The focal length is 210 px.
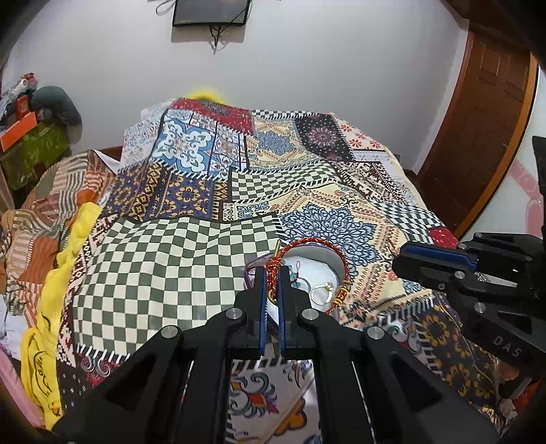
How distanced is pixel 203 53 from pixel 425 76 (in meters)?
1.747

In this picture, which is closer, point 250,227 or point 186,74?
point 250,227

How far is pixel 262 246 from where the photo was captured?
24.4 centimetres

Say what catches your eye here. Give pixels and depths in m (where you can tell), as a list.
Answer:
- wooden door (478, 136)
- purple heart-shaped jewelry box (320, 254): 0.213 m
- yellow cloth (51, 307)
- patchwork bedspread (191, 259): 0.221 m
- gold ring (322, 293)

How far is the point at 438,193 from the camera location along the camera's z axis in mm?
1541

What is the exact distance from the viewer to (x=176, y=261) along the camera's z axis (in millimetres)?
214

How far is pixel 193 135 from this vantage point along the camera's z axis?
40.7cm

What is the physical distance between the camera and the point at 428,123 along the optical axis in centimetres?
148.3

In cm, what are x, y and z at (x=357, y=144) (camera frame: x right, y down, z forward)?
(26.4, -23.6, 59.0)

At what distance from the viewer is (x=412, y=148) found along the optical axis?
168.2 cm

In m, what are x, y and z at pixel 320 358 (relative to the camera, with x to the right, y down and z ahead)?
(0.015, 0.046, 0.057)

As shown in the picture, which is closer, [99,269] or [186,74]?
[99,269]

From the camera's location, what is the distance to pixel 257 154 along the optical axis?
0.492 metres

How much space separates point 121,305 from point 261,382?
155 mm

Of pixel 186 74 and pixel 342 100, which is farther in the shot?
pixel 342 100

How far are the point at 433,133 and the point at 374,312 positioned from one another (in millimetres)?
2230

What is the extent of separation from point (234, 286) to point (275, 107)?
1.299 m

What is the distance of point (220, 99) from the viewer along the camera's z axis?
1108 millimetres
